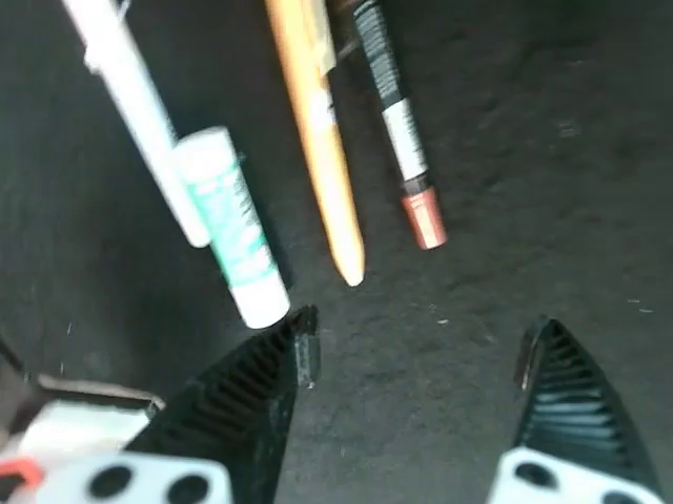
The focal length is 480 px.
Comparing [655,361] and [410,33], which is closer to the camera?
[410,33]

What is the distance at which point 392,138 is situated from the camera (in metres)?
0.194

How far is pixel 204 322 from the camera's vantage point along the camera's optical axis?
0.236m

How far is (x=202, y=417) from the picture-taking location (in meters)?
0.091

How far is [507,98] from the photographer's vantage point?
18.7cm

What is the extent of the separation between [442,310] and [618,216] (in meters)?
0.087

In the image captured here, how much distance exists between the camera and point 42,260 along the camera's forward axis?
8.76 inches

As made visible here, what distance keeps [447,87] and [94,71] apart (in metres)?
0.137

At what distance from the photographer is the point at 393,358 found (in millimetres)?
245

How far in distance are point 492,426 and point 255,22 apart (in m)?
0.235

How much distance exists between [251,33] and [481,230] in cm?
12.5

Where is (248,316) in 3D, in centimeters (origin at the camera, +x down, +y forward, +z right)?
(3.3, 22.3, -3.9)

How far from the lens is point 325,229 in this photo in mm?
213

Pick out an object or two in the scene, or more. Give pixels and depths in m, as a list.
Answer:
- white pen (126, 78): 0.183 m
- yellow pen (317, 135): 0.187 m

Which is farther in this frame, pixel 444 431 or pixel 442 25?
pixel 444 431

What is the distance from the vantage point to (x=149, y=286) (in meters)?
0.227

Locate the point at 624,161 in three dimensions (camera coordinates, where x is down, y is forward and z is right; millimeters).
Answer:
(-35, 197, 120)
